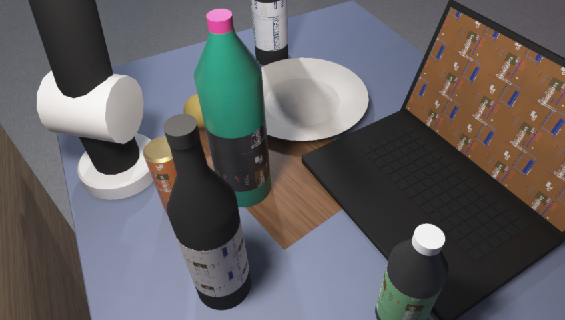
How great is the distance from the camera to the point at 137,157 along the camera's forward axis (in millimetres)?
726

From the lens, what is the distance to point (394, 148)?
758 mm

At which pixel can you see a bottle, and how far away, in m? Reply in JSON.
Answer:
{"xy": [234, 110], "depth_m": 0.548}

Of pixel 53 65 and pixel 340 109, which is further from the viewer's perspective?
pixel 340 109

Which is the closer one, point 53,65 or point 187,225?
point 187,225

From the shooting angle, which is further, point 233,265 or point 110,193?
point 110,193

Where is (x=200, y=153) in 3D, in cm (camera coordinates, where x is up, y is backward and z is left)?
(0.6, -40.6, 7.7)

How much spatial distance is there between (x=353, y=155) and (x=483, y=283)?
0.284 metres

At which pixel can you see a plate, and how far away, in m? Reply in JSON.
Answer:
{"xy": [311, 99], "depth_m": 0.873}

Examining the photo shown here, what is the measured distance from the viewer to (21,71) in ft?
7.845

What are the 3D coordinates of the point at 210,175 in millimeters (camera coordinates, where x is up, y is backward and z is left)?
(-15, -433, 73)

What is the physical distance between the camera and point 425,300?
47.0cm

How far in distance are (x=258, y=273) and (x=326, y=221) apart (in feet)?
0.444

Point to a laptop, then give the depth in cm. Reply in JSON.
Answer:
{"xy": [463, 159], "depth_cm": 73.5}

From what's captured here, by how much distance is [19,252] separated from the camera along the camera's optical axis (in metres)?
0.791

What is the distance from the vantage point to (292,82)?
2.998ft

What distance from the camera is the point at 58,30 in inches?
21.35

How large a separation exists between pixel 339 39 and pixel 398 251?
2.236 ft

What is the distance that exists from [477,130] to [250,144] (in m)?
0.378

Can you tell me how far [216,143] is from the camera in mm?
599
